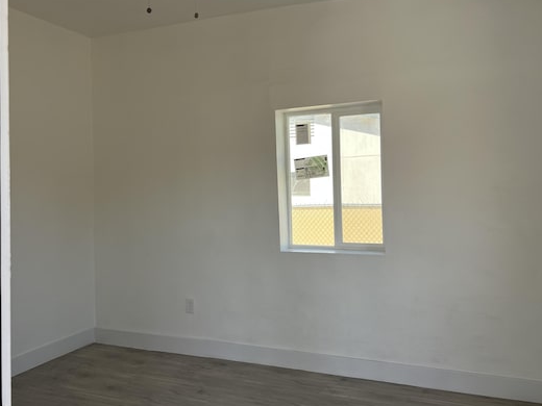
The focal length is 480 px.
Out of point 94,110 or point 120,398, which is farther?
point 94,110

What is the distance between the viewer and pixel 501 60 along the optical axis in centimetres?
300

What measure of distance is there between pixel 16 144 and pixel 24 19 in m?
0.95

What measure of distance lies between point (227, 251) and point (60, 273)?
141 centimetres

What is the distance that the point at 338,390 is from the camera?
321 cm

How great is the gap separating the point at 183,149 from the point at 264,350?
1707 mm

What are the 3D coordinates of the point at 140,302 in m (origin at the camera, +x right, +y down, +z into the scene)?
(-1.12, 0.85, 4.10)

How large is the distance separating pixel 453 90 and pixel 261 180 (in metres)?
1.48

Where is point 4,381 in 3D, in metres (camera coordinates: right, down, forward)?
(-0.36, 0.24, 0.65)

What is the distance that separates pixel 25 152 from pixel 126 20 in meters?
1.30

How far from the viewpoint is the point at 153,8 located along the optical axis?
349 cm

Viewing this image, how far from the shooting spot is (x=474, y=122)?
121 inches

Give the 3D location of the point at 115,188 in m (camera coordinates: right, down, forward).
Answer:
(-1.36, -0.12, 4.14)

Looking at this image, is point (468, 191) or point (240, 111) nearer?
point (468, 191)

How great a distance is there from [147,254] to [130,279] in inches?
11.2

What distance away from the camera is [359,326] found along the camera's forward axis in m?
3.42

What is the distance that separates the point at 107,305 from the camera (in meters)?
4.22

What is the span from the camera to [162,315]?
13.2 feet

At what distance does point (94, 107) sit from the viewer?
4200mm

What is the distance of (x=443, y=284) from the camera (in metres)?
3.19

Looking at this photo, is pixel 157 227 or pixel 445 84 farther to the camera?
pixel 157 227
